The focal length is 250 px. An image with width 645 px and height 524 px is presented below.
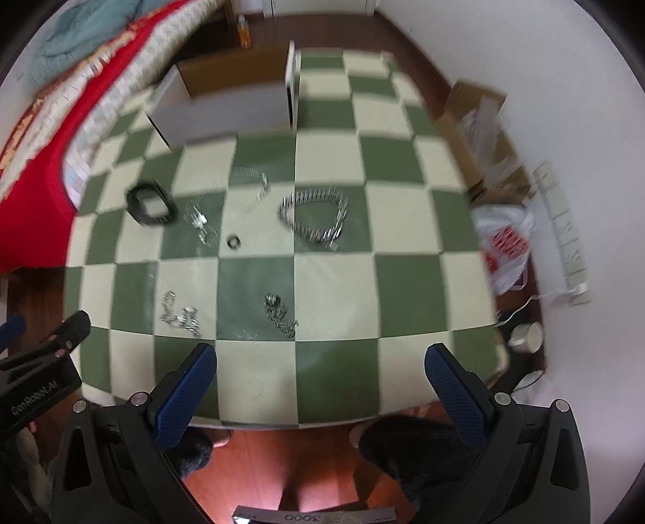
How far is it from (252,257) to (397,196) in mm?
166

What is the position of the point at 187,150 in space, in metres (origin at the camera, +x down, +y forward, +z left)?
(-0.164, 0.267, 0.177)

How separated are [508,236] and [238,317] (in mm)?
637

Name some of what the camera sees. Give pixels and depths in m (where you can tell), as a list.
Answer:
- thin necklace [264,180]
- open cardboard box [229,96]: 0.205 m
- black band [150,203]
- green-and-cream checkered table [334,362]: 0.215 m
- white plastic bag [503,241]: 0.515 m
- cup [524,338]: 0.545 m

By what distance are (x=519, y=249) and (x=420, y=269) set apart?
1.607ft

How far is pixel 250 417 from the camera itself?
20.0 centimetres

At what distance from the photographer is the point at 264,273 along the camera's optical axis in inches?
9.14

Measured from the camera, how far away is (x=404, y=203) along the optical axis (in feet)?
0.830

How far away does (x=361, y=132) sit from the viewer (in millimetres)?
276

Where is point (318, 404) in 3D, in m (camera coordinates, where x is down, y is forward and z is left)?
(0.119, 0.206, 0.002)

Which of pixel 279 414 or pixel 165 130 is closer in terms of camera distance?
pixel 279 414

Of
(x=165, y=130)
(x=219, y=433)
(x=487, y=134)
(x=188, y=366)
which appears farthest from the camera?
(x=487, y=134)

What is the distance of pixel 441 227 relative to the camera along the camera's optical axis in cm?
24.8

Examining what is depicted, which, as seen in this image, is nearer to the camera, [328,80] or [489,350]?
[489,350]

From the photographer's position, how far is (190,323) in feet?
0.719

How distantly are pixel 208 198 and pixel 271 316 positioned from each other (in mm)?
150

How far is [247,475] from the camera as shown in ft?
1.764

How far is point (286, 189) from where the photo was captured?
0.831 feet
